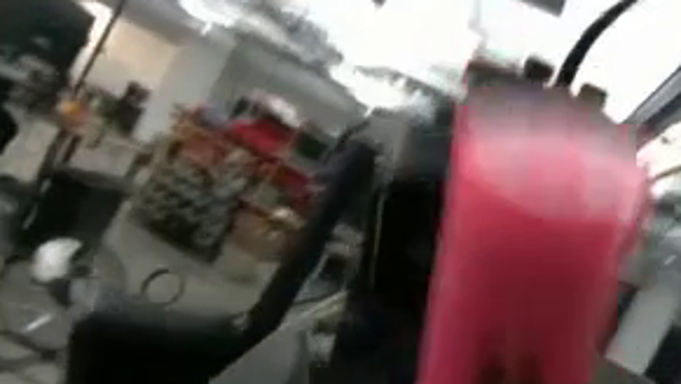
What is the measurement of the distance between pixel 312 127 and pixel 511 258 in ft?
17.082

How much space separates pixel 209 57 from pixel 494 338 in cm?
525.9

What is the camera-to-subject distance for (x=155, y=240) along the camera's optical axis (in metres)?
5.295

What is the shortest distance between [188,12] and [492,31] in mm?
1992

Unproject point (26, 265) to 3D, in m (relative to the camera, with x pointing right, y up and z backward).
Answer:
(-1.374, -0.326, -3.343)

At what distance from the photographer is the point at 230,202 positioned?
17.257ft

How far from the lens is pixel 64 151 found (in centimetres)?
441.8

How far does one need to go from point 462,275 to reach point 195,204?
529.0 cm

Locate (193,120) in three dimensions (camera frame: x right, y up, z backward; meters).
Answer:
(-0.993, 0.477, -5.192)

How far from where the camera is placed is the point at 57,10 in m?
4.325

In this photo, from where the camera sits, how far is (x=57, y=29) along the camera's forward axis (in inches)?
170.34

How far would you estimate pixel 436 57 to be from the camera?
16.988 ft

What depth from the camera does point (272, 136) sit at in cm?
524.9

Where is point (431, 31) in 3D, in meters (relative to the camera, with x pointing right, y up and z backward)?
(0.609, 1.059, -5.083)

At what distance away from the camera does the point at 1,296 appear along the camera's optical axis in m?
3.283

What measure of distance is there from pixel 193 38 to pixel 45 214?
5.532ft

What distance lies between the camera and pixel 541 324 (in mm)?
71

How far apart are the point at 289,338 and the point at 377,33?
5.193 m
